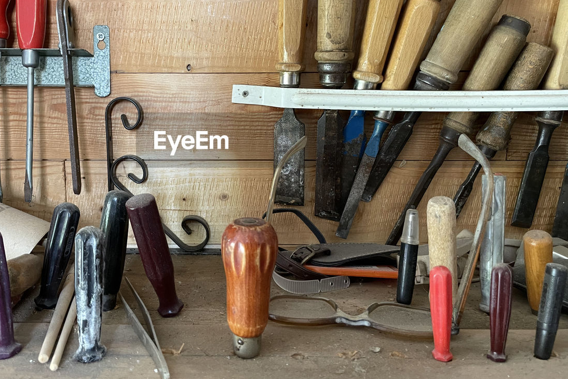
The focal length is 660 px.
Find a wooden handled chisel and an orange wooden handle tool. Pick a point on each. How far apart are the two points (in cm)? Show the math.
Wooden handled chisel: at (335, 42), depth ≈ 59.7 cm
Orange wooden handle tool: at (248, 280), depth ≈ 44.1 cm
Gap across the image ≈ 19.8 cm
Depth gap = 59.7 - 44.1 = 15.6 cm
Straight-line distance = √(gap across the image² + depth gap²) = √(19.8² + 15.6²) = 25.2 cm
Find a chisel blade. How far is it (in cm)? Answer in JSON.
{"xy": [361, 180], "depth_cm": 63.2}
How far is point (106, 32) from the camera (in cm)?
64.7
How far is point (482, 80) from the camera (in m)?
0.60
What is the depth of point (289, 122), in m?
0.64
